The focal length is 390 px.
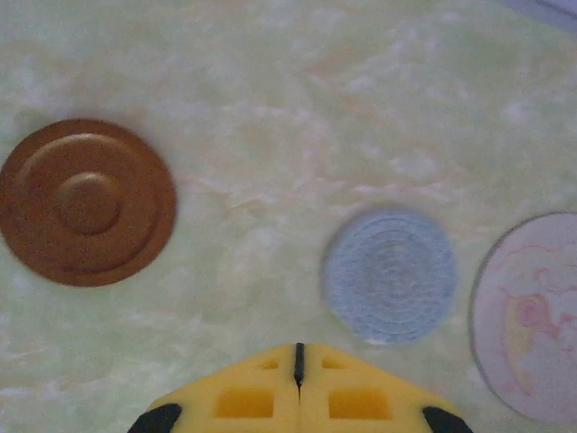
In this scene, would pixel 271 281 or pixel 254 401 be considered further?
pixel 271 281

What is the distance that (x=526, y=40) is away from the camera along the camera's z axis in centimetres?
32.5

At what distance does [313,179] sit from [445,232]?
0.379ft

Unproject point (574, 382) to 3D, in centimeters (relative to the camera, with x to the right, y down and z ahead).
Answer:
(24.6, 14.3, 32.1)

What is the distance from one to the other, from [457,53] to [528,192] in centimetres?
13.1

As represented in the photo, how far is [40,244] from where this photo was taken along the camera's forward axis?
0.806 feet

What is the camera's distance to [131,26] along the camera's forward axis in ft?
0.883

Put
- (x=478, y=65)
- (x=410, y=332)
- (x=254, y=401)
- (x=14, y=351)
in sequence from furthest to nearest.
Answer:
(x=478, y=65), (x=410, y=332), (x=14, y=351), (x=254, y=401)

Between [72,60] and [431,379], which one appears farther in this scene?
[431,379]

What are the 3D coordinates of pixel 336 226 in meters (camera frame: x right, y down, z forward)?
(0.036, 0.008, 0.289)

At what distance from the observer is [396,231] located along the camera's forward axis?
11.54 inches

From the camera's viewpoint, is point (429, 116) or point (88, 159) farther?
point (429, 116)

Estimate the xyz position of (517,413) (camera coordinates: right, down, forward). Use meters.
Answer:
(0.192, 0.165, 0.312)

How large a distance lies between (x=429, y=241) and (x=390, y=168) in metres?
0.065

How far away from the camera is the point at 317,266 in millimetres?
286

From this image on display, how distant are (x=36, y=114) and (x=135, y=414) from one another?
0.213m

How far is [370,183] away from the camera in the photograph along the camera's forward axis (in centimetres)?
29.6

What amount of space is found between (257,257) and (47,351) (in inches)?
5.93

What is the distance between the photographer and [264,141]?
0.283 m

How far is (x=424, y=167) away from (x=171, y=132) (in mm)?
194

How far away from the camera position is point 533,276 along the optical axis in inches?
12.49

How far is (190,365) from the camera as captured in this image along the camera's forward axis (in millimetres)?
268

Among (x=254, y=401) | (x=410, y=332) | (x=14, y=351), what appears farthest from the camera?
(x=410, y=332)
